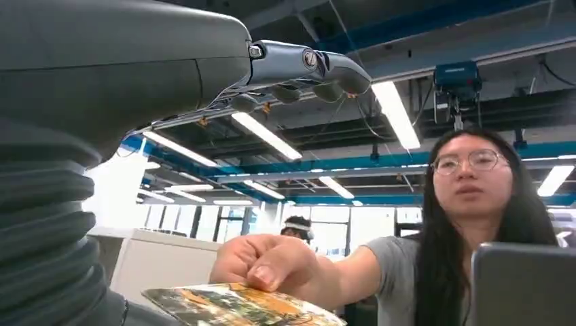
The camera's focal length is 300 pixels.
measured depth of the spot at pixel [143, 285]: 17.7 inches
